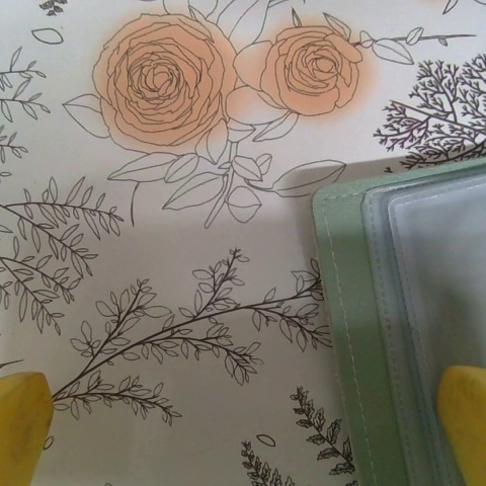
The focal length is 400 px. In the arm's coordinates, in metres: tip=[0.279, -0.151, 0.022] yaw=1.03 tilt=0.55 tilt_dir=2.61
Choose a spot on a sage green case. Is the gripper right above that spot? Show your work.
Sage green case: pixel (420, 247)
Where the gripper would land: (245, 377)
Error right in the picture ≈ 0.043 m
Error up in the picture ≈ 0.033 m
Picture right, in the arm's axes = (cos(yaw), sin(yaw)) = (cos(1.03), sin(1.03)) = (0.515, 0.857)
Picture up, in the arm's axes = (-sin(yaw), cos(yaw)) = (-0.857, 0.515)
Move = error right × picture right + error up × picture up = 0.043 × (0.515, 0.857) + 0.033 × (-0.857, 0.515) = (-0.006, 0.054) m
Target = tip + move = (0.279, -0.151) + (-0.006, 0.054) = (0.273, -0.097) m
Distance to move = √((-0.006)² + 0.054²) = 0.054 m
Lined up (within 0.02 m)? 0.054 ≥ 0.02, so no
